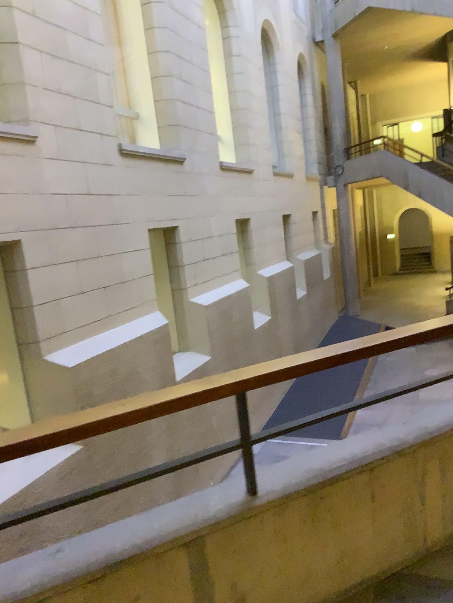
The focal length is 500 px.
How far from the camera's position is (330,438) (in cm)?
203

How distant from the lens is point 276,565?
1.76 metres

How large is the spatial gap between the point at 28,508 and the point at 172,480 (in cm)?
48

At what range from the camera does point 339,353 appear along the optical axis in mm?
1867

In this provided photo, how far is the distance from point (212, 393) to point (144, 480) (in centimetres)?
36

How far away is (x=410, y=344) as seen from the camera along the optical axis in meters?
1.98

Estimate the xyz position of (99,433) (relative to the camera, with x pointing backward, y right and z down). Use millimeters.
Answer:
(-1496, -377, 414)

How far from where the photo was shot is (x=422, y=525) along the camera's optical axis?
6.76 feet

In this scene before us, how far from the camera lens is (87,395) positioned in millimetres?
1574

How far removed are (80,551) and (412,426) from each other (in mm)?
1393

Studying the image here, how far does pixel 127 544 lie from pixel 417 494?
1.18 meters

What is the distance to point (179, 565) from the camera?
160 cm

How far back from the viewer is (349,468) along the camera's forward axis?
1890 mm

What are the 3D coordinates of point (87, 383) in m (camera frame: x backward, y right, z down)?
(-1.58, -0.44, 0.28)

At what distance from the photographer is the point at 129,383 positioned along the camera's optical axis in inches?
65.0

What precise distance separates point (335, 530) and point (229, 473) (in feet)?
1.48

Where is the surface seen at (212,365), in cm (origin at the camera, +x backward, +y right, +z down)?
(-183, -5, 26)

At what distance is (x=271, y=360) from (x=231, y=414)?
25cm
